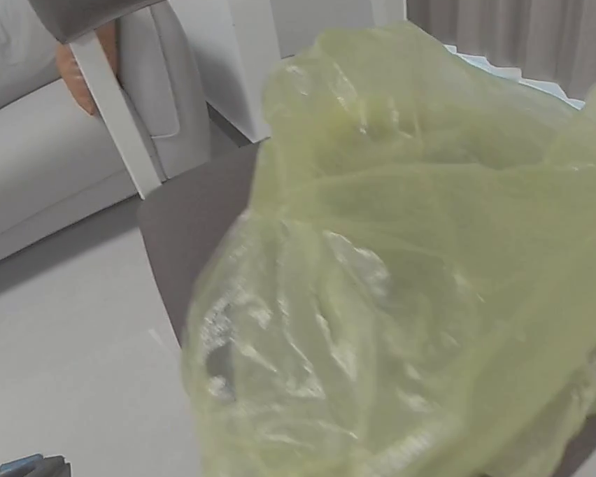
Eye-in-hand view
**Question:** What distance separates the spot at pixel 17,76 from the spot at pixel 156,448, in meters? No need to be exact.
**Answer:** Roughly 1.24 m.

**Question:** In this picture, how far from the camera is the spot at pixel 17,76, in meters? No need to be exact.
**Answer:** Roughly 0.95 m.

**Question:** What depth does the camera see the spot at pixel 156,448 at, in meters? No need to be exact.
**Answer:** Roughly 0.55 m.

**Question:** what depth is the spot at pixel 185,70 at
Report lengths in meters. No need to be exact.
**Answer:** Roughly 0.81 m.

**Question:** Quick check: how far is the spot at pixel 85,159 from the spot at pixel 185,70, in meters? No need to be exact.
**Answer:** Roughly 0.33 m.

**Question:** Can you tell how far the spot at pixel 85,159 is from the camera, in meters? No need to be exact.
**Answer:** Roughly 0.79 m.

